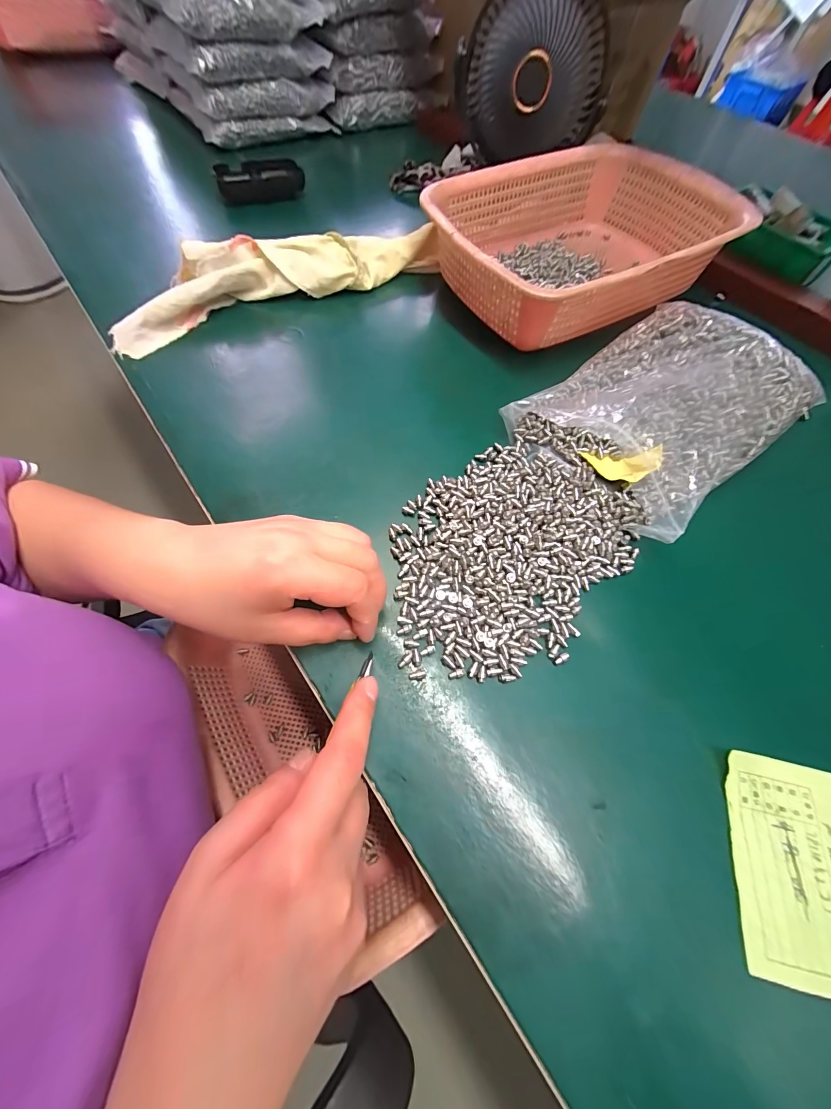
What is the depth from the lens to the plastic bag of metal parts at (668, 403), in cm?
30.4
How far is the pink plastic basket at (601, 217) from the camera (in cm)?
38.5
